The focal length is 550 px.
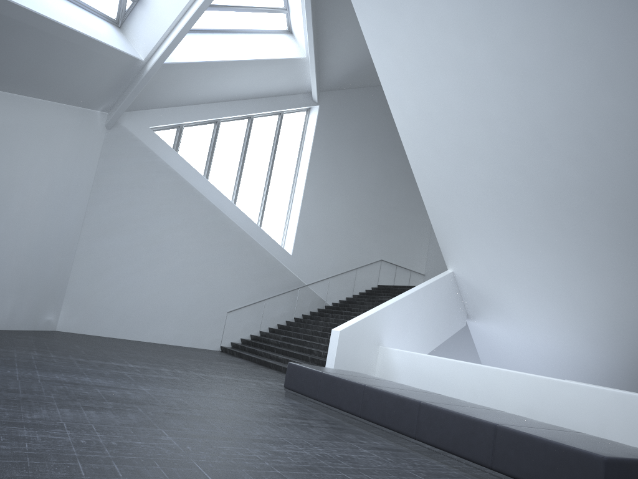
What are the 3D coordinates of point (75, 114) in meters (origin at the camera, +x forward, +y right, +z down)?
(13.55, -5.97, -3.06)

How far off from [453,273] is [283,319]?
6.40 m

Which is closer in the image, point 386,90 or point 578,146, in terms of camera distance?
point 578,146

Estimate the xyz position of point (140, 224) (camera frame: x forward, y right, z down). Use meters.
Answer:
(15.96, -5.16, -0.44)

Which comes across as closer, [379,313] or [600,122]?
[600,122]

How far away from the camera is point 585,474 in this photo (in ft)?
15.1

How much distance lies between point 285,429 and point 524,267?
30.2ft

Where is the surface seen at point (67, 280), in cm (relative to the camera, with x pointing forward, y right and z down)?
(1450, -660, 109)

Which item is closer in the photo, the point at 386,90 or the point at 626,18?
the point at 626,18

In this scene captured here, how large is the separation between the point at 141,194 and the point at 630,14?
41.8ft

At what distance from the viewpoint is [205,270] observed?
17.5m

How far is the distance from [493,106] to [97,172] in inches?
409

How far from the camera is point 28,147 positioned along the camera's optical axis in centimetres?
1183

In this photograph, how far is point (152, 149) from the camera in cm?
1620

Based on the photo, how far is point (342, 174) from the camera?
22095 mm

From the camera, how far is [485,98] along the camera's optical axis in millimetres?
10872

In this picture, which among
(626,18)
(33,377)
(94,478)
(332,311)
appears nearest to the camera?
(94,478)

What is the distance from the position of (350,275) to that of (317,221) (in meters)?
2.87

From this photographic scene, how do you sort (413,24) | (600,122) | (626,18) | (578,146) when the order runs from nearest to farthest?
1. (626,18)
2. (600,122)
3. (578,146)
4. (413,24)

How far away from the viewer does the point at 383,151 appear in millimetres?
23928

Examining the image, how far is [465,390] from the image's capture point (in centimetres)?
1093

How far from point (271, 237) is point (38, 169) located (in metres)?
8.63

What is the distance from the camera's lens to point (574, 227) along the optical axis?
440 inches
